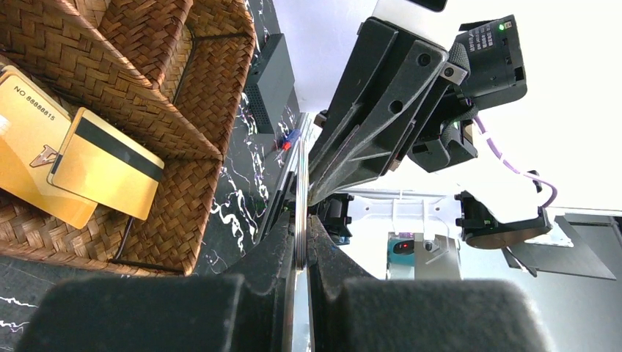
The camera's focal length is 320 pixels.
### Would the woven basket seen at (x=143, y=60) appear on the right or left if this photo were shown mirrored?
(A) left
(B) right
B

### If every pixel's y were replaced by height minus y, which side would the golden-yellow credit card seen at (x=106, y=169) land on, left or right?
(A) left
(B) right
A

